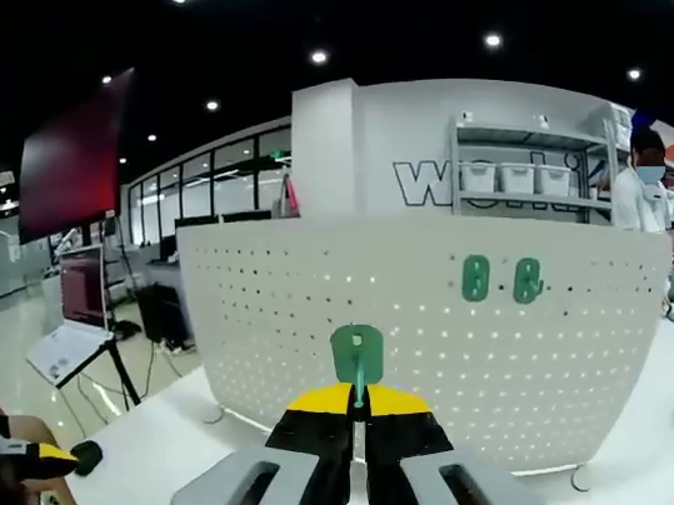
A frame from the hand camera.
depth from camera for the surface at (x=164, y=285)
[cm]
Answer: Its depth is about 216.5 centimeters.
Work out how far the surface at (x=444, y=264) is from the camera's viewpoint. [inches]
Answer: About 9.2 inches.
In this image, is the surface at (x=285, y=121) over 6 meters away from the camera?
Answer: no
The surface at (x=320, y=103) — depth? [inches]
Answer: It's roughly 97.8 inches from the lens.
